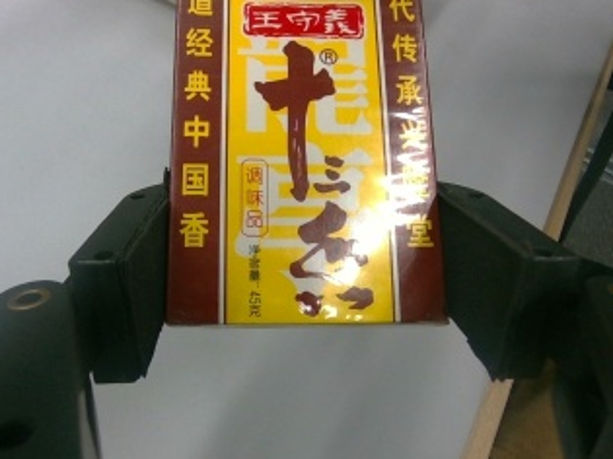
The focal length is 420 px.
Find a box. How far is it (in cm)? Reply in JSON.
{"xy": [304, 242], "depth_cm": 8.2}
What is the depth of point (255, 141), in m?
0.09
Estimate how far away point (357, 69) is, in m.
0.09
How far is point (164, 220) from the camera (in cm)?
8.1
